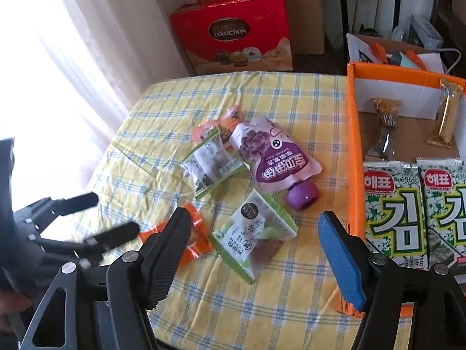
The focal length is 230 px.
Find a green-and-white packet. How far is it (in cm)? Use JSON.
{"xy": [255, 235], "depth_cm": 20.0}
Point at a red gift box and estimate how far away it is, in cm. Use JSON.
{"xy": [233, 30], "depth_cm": 55.9}
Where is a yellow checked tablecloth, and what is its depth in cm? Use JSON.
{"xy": [171, 112], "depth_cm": 36.2}
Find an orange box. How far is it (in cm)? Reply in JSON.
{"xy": [353, 135], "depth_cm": 17.4}
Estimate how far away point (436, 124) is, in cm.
21.6
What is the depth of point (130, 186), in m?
0.29
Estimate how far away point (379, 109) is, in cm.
23.5
